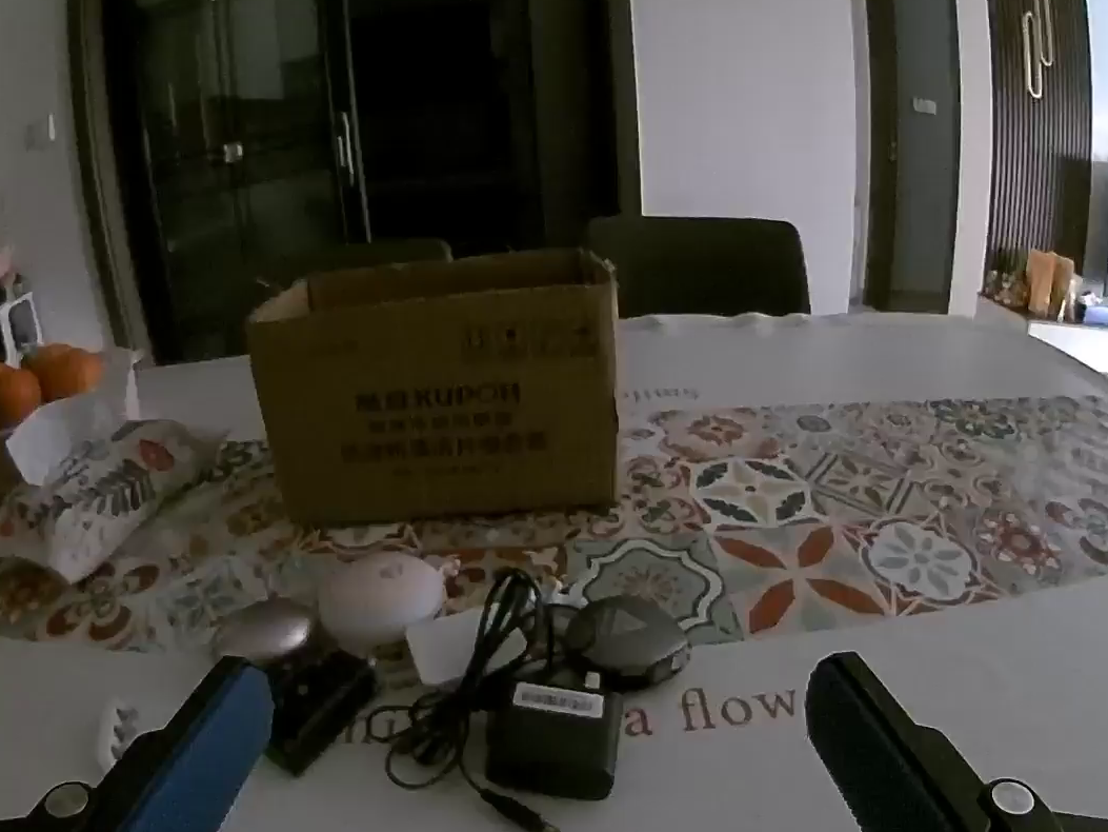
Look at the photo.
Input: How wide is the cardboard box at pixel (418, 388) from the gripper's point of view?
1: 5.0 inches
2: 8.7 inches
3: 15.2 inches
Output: 2
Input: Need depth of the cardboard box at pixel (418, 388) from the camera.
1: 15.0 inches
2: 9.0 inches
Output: 1
